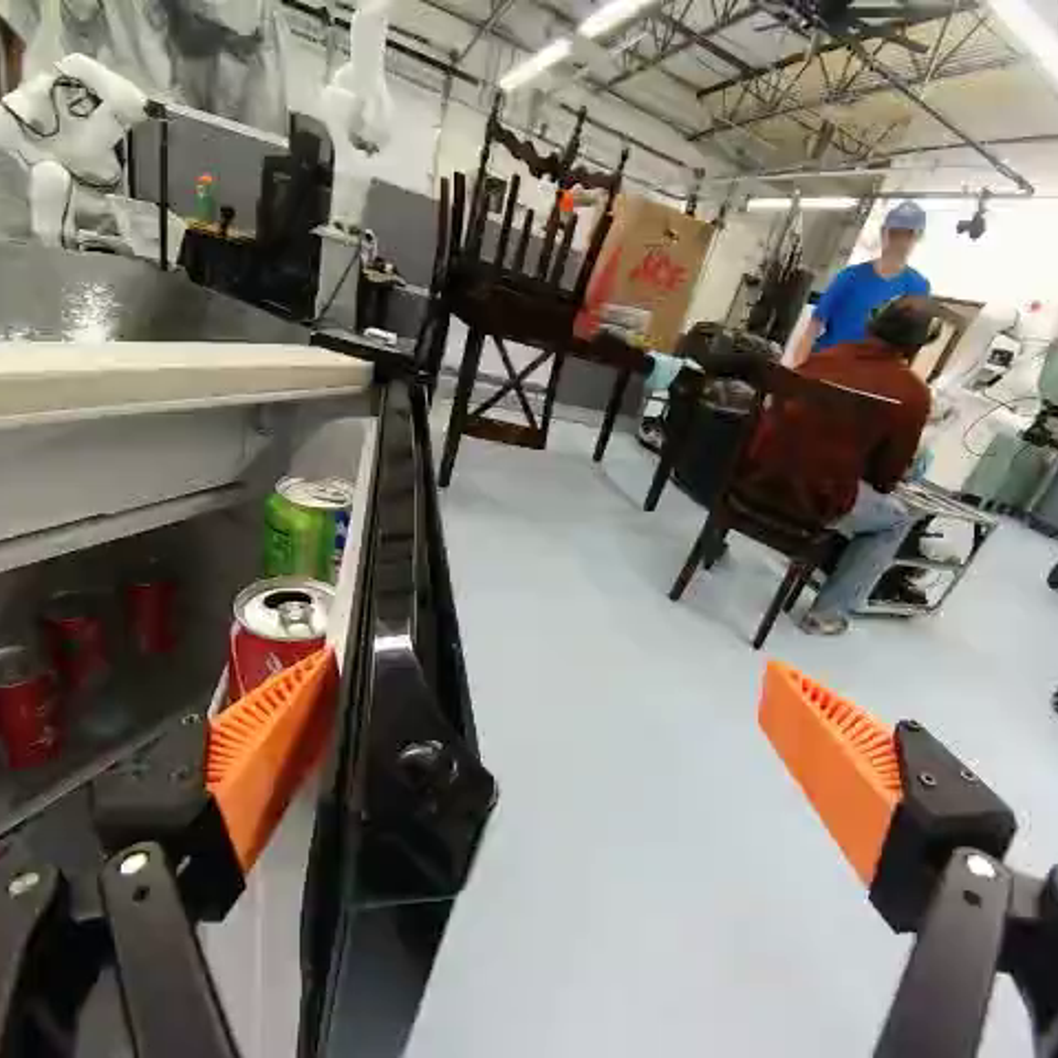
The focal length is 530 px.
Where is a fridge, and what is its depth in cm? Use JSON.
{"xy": [12, 472], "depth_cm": 33.2}
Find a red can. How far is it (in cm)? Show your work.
Position in the image: (16, 693)
Opposite edges: (4, 646), (30, 764)
Size in pixels = sqrt((30 - 4)^2 + (764 - 646)^2) = 121 px
Physical size ≈ 10.9 cm
Distance = focal length * physical size / size in pixels = 530 * 10.9 / 121 = 47.7 cm
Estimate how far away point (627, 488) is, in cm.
315.2
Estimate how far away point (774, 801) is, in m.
1.264
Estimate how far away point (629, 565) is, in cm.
219.7
